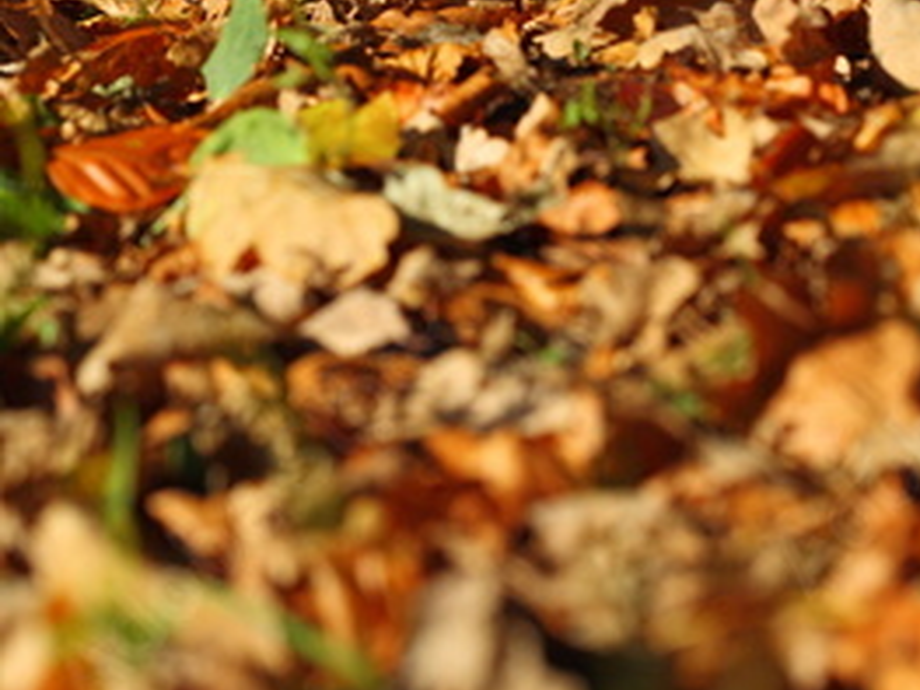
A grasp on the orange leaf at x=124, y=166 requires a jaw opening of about 1.0 inches.
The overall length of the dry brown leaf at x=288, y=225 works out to 2.6 inches.
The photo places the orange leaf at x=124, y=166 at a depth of 33.0 inches.
